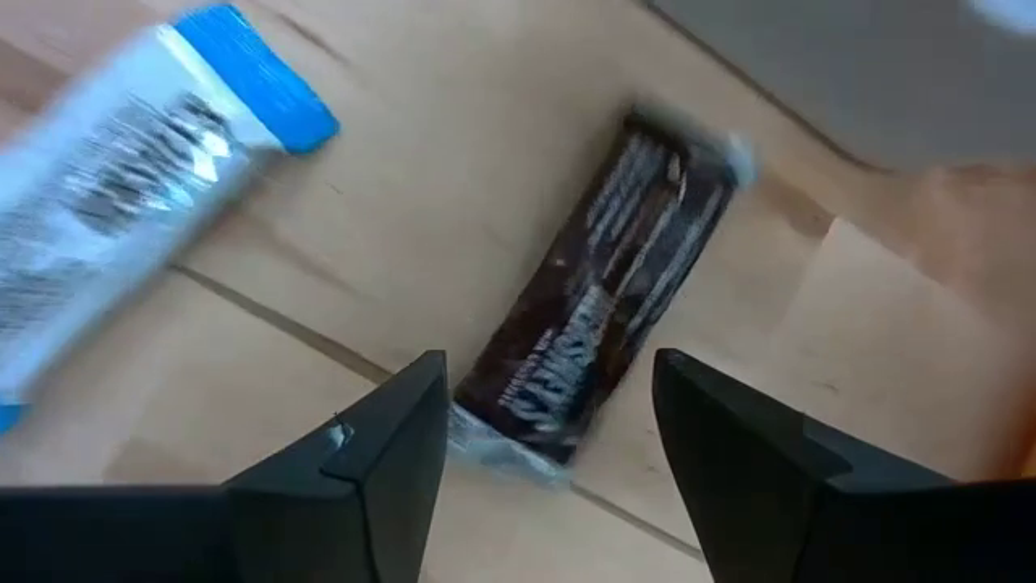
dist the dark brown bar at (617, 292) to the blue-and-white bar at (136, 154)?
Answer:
about 9.6 centimeters
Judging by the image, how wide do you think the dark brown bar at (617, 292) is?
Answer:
about 2.8 centimeters
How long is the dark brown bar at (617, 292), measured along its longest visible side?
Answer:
about 8.7 centimeters
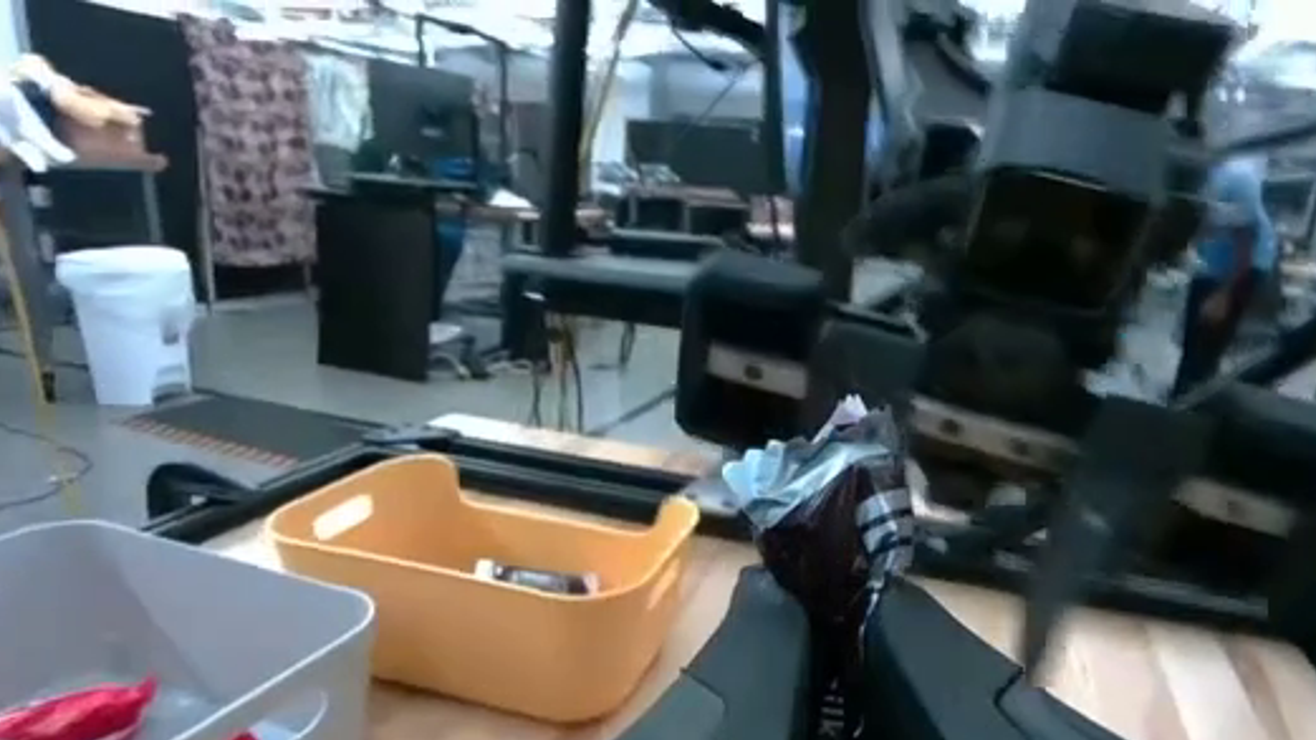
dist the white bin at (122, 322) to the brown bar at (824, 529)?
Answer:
about 420.0 centimeters
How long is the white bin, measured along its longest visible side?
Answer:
about 66.4 centimeters
